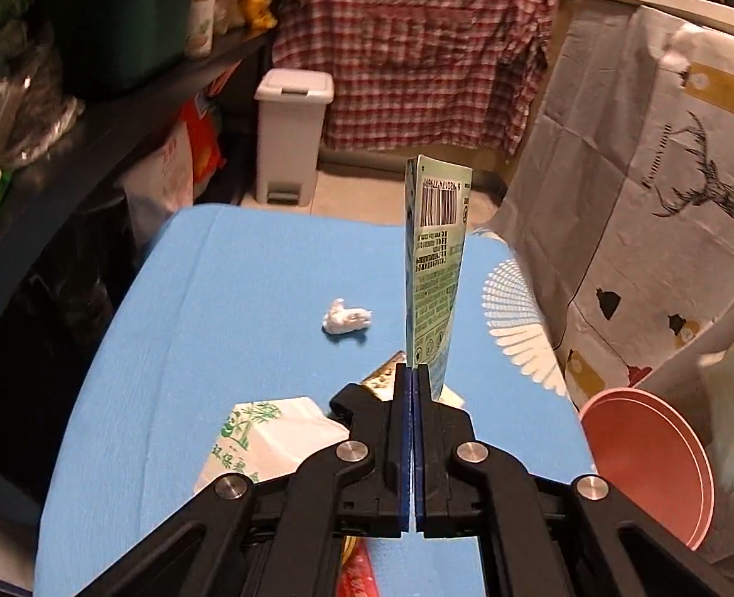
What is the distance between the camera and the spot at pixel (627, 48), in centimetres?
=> ~52.7 centimetres.
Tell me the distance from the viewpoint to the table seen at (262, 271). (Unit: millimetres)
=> ~409 millimetres.
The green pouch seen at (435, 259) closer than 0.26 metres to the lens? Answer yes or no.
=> Yes.
